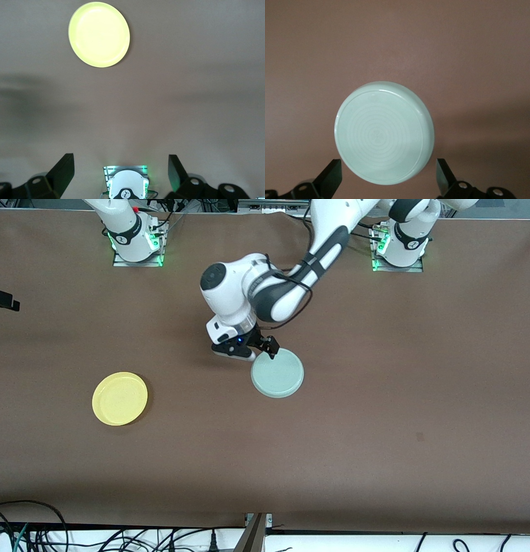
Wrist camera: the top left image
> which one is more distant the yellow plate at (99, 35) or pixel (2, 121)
Pixel (2, 121) is more distant.
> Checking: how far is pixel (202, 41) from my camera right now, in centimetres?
49.3 centimetres from the camera.
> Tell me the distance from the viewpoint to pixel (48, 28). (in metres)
Somewhere near 0.492 metres.
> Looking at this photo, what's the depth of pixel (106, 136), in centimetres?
Approximately 64.2 centimetres.
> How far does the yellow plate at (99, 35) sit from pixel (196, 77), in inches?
13.6 inches or so.
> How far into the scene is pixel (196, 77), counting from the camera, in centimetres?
Maybe 53.7 centimetres.
